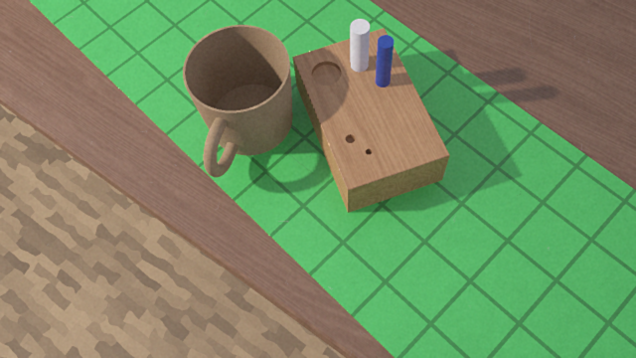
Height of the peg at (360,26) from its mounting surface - 4.6 centimeters
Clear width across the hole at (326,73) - 2.4 centimeters
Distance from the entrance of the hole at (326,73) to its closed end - 0.5 centimeters
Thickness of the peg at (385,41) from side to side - 1.2 centimeters
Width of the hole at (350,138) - 0.8 centimeters
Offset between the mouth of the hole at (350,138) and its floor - 0.6 centimeters
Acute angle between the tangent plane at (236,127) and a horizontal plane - 87°
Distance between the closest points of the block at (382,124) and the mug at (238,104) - 0.9 centimeters
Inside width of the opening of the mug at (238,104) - 7.7 centimeters
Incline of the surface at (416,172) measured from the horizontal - 90°
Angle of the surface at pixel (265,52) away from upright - 3°
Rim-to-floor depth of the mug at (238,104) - 7.1 centimeters
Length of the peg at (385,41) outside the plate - 4.9 centimeters
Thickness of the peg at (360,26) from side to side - 1.4 centimeters
